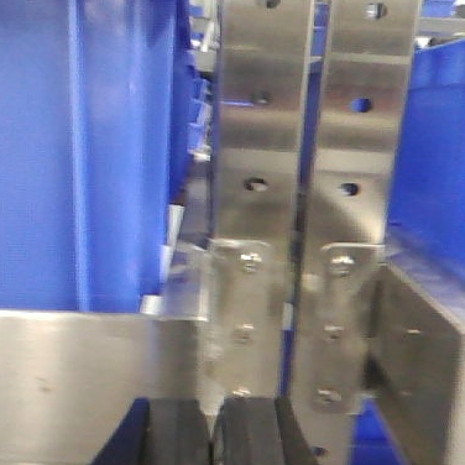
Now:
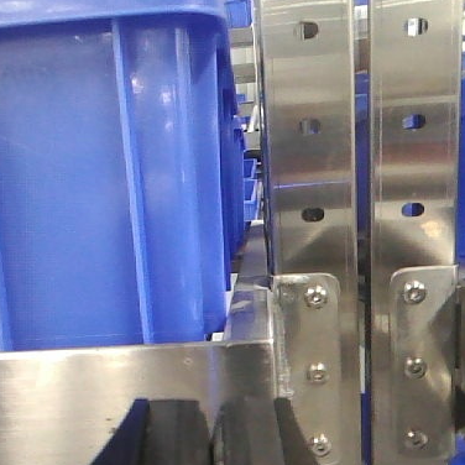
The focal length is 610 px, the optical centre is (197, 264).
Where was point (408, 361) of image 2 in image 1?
[330, 328]
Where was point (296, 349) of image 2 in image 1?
[226, 310]
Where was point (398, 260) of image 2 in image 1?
[331, 233]
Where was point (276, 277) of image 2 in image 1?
[214, 241]
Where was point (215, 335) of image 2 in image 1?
[149, 299]
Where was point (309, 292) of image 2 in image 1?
[245, 258]
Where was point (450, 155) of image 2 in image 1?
[391, 139]
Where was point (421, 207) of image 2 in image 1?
[357, 187]
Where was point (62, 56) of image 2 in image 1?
[13, 3]
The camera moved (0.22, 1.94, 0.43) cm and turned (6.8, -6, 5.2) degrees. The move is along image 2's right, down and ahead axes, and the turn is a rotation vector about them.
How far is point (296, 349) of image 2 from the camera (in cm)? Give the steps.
Match in image 1: (226, 310)
Lens distortion: small
Without the rotation = (226, 310) rotated by (-6.8, 6, -5.2) degrees = (299, 379)
Shift in y = 379 - 349 = 30 px
Pixels from centre = 379 - 264 = 115 px
Depth = (focal length · move down - pixels from centre · move ahead) / shift = (610 · 1.94 - 115 · 0.43) / 30 = (1183.4 - 49.45) / 30 = 1133.95 / 30 = 37.8 cm
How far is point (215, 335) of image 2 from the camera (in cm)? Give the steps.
Match in image 1: (149, 299)
Lens distortion: small
Without the rotation = (149, 299) rotated by (-6.8, 6, -5.2) degrees = (219, 374)
Shift in y = 374 - 335 = 39 px
Pixels from centre = 374 - 264 = 110 px
Depth = (focal length · move down - pixels from centre · move ahead) / shift = (610 · 1.94 - 110 · 0.43) / 39 = (1183.4 - 47.3) / 39 = 1136.1 / 39 = 29.1 cm
